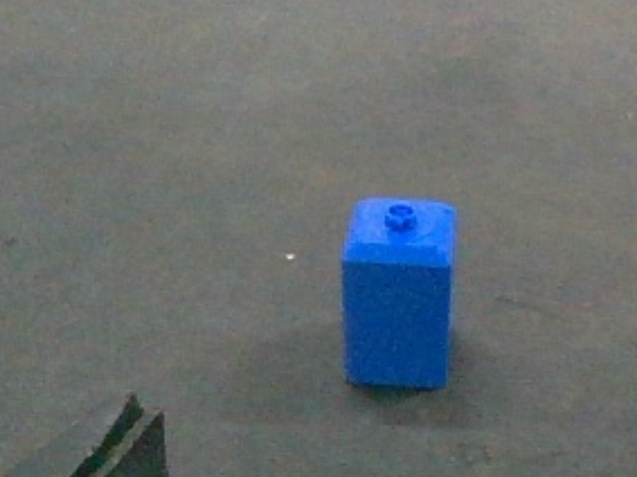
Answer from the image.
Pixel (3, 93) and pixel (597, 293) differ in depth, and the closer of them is pixel (597, 293).
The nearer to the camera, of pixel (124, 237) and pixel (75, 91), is pixel (124, 237).
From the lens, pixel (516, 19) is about 79.6 centimeters away.
